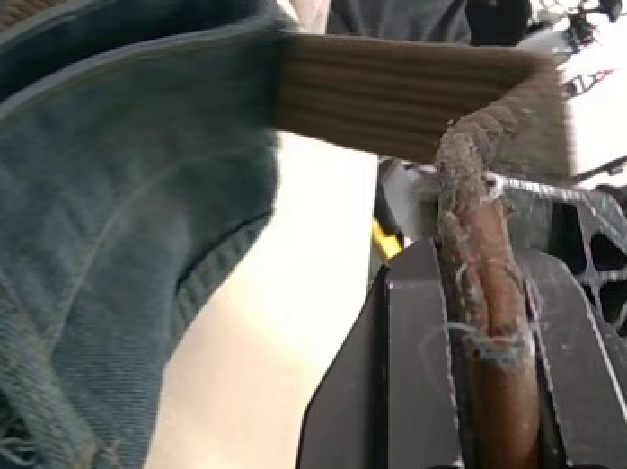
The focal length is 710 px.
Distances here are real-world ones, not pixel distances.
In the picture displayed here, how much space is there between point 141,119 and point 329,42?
0.059 m

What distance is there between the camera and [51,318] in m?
0.176

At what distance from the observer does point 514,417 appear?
62 mm

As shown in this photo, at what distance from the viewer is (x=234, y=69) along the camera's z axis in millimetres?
208

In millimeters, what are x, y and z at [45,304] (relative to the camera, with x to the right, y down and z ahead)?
(-62, 16, 175)

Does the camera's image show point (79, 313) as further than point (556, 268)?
Yes

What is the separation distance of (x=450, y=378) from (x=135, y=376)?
0.148 m

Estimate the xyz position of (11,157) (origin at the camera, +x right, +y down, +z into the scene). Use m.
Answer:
(-0.072, -0.019, 0.180)

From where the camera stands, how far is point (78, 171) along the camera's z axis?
19.9 centimetres

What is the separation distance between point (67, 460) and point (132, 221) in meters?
0.070

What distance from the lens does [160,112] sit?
0.689 ft

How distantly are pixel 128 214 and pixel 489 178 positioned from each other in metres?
0.147

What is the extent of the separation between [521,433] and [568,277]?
0.023 meters

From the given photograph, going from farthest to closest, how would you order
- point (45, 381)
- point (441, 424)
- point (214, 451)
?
point (214, 451) > point (45, 381) > point (441, 424)

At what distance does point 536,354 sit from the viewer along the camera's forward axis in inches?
2.60

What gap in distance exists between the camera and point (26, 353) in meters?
0.161

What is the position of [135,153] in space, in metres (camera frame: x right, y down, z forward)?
(-0.050, -0.024, 0.212)

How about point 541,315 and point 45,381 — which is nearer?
point 541,315

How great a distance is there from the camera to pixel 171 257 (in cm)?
22.5

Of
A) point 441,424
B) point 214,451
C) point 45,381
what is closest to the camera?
point 441,424

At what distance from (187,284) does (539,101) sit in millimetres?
148

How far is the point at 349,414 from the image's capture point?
65 millimetres
